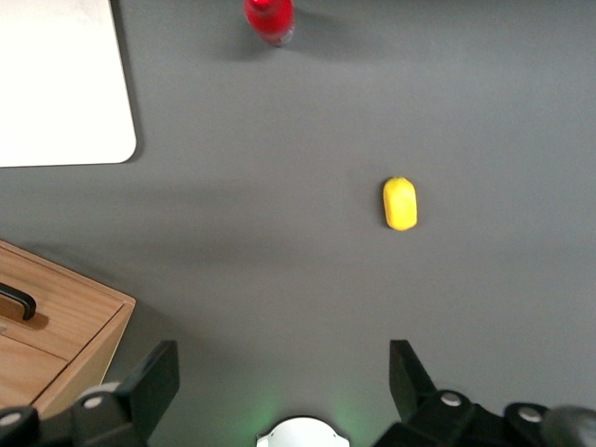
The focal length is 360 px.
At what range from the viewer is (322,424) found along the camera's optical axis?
70.9 centimetres

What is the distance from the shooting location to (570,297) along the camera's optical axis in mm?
624

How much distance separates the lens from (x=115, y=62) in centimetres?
49.1

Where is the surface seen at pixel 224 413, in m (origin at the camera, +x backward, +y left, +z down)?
(-0.712, 0.154, 0.380)

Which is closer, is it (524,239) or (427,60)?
(427,60)

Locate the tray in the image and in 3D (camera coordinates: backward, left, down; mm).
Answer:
(64, 101), at (-508, 340, -175)

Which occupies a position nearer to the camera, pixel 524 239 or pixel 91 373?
pixel 91 373

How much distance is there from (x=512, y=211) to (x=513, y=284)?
135 millimetres

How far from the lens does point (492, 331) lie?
2.125 feet

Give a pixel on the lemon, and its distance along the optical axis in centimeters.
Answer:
(400, 203), 52.0 centimeters

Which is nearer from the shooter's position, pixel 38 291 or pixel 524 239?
pixel 38 291

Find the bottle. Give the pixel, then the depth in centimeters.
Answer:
[270,20], 36.2 centimeters

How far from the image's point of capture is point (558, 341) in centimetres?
65.6

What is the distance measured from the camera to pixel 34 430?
0.092 metres

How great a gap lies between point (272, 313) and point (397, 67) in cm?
44.0

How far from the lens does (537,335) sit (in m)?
0.651

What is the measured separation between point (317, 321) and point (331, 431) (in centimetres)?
25.6

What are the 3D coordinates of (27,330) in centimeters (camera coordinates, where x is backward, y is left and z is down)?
(-46.9, 36.2, 14.0)

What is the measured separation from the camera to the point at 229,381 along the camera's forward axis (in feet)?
2.244

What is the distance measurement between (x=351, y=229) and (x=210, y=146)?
0.252m
